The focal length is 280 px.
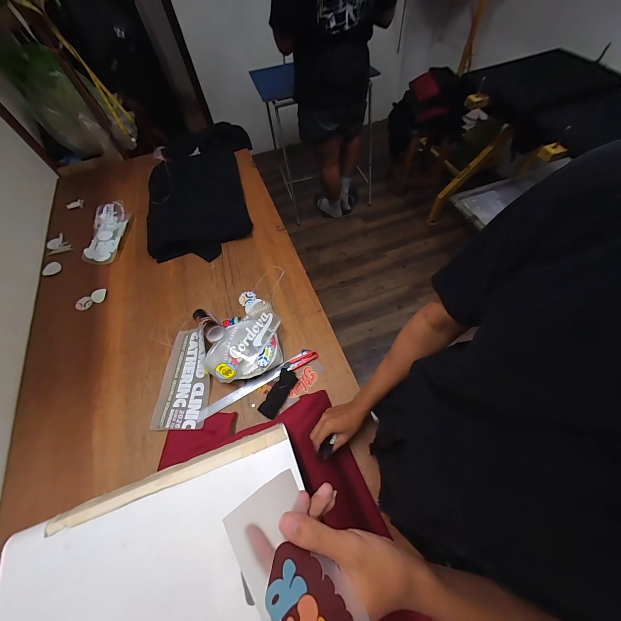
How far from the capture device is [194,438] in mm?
687

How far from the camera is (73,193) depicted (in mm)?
1287

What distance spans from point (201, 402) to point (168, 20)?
99.35 inches

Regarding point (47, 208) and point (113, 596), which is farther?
point (47, 208)

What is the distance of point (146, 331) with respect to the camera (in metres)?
0.853

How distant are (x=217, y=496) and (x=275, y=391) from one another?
268 millimetres

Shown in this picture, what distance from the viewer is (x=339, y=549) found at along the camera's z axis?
0.215 meters

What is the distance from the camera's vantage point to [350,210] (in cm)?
217.4

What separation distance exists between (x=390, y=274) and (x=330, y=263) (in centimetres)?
41.4

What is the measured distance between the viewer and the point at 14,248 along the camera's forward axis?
3.316 ft

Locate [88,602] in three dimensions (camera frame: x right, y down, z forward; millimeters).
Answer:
(-342, 450, 426)

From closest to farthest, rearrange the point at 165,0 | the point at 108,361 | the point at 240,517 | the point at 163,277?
the point at 240,517, the point at 108,361, the point at 163,277, the point at 165,0

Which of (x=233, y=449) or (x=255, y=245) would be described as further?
(x=255, y=245)

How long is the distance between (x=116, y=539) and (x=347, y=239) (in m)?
1.899

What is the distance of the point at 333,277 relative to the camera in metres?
1.870

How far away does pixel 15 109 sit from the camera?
3.806ft

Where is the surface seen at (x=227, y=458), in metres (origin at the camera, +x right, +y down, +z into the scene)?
(-0.157, 0.277, 0.519)

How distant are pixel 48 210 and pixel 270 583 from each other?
1.648 meters

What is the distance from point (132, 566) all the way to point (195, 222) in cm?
135.3

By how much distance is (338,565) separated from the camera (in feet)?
0.707

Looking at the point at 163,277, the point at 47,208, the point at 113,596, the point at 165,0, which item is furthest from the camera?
the point at 165,0

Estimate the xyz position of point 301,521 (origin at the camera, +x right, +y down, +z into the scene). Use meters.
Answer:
(-0.007, 0.169, 0.222)

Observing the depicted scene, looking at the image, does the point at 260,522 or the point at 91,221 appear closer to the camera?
the point at 260,522
